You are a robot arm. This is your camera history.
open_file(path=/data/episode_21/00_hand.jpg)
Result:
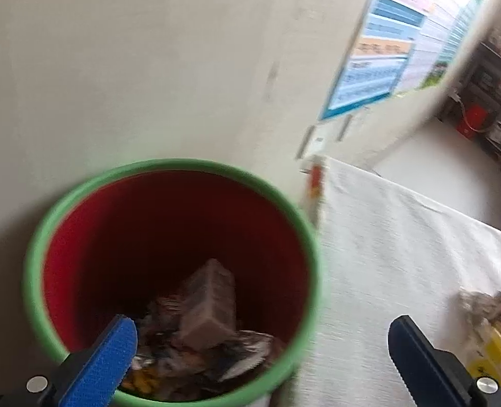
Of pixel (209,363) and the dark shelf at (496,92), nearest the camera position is pixel (209,363).
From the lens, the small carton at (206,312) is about 307 mm away.
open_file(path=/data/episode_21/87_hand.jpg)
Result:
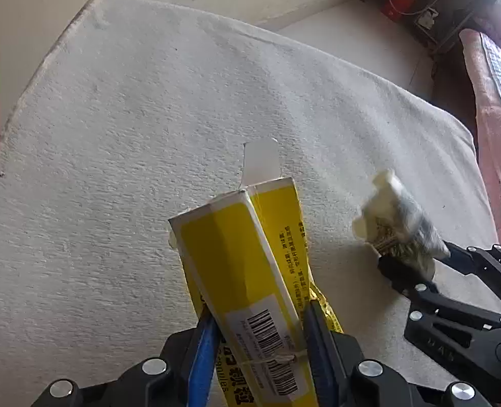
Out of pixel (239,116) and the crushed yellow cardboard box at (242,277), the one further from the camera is pixel (239,116).
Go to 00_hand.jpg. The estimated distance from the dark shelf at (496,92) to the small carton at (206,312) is 2547 mm.
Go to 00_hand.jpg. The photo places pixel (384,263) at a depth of 316 mm.
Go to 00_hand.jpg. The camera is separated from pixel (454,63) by 1311 mm.
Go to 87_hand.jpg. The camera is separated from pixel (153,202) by 180 mm.
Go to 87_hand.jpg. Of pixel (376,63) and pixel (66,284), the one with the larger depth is pixel (376,63).
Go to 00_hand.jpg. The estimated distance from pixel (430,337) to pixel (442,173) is 1458 mm.
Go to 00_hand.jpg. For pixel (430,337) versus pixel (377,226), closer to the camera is pixel (430,337).
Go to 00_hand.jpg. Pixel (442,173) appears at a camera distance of 1426 mm.
